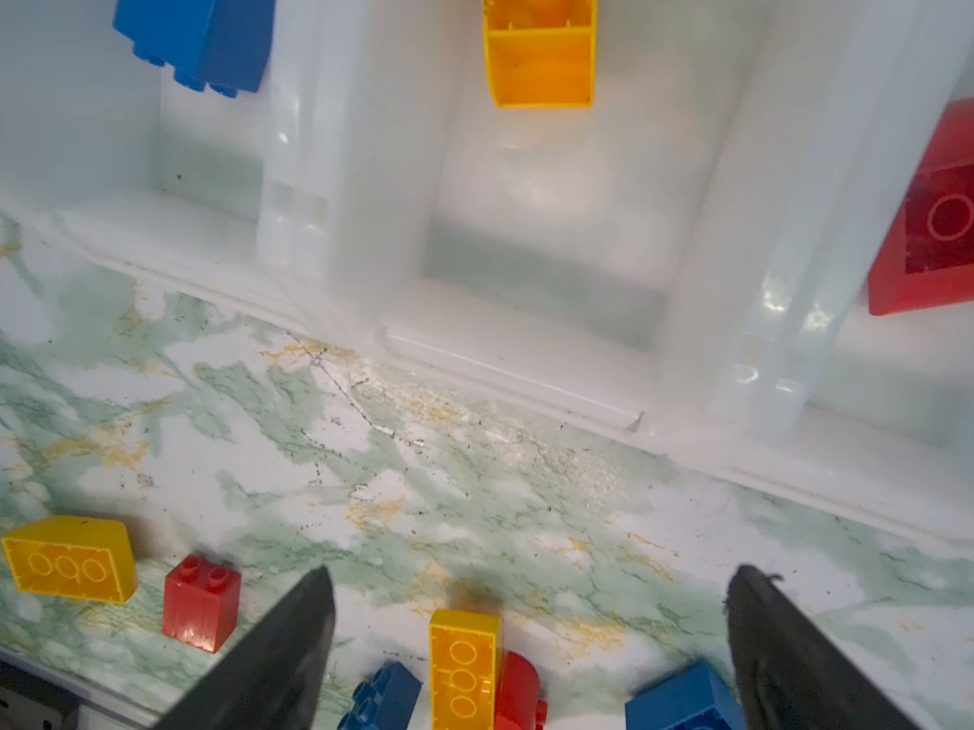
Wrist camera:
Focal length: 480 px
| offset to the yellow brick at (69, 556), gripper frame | left: 23.4 centimeters, down: 12.4 centimeters, forward: 11.0 centimeters |
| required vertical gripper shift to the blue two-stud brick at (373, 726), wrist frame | down: 18.1 centimeters |
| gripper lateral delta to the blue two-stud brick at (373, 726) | left: 7.3 centimeters |
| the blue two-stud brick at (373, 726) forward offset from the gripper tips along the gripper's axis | 6.4 centimeters |
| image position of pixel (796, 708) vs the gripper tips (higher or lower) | lower |
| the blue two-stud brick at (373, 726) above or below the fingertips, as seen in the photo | below |
